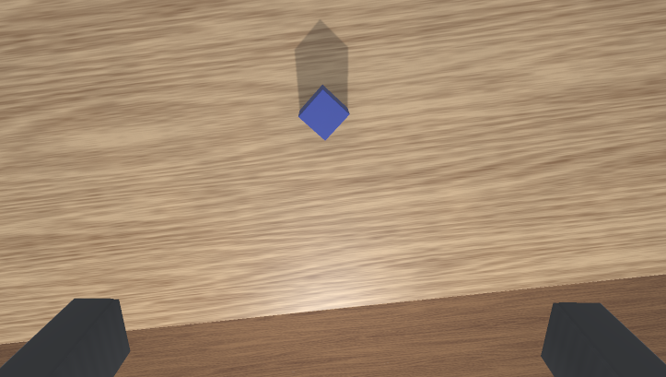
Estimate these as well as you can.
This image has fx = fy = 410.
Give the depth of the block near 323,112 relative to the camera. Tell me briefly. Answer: The block near 323,112 sits 35.4 cm from the camera.
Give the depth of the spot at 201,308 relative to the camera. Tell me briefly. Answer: The spot at 201,308 sits 46.0 cm from the camera.
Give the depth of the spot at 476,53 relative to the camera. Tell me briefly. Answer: The spot at 476,53 sits 37.1 cm from the camera.
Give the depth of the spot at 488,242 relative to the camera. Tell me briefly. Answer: The spot at 488,242 sits 44.1 cm from the camera.
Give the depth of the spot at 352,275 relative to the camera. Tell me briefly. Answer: The spot at 352,275 sits 45.0 cm from the camera.
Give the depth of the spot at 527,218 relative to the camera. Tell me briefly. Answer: The spot at 527,218 sits 43.2 cm from the camera.
